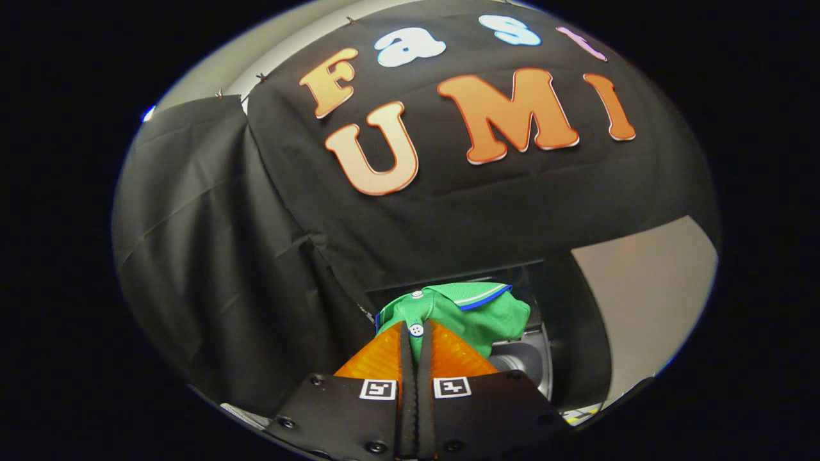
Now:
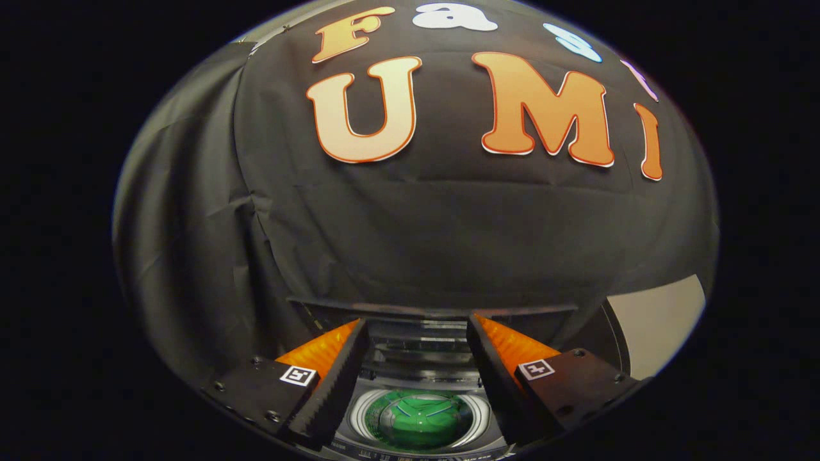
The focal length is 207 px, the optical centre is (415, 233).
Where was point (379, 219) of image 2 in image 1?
[414, 230]
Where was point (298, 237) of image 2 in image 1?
[353, 257]
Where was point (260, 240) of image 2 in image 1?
[322, 266]
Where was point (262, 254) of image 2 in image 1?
[327, 277]
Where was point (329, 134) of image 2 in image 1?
[357, 176]
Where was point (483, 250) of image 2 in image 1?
[496, 235]
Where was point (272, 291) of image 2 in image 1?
[341, 305]
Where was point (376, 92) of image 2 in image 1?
[380, 138]
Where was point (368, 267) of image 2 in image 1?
[415, 268]
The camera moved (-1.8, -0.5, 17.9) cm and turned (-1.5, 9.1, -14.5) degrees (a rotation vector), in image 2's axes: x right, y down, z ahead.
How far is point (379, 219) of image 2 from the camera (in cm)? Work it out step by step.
In image 1: (414, 230)
Lens distortion: small
With the camera's turn undone = (414, 230) rotated by (1.5, -9.1, 14.5) degrees = (383, 220)
Shift in x = 383 - 379 = 4 px, too small to triangulate
Depth by eye ≈ 52.4 cm
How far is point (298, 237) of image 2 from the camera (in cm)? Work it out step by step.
In image 1: (353, 257)
Lens distortion: too large to triangulate
Depth by eye ≈ 59.3 cm
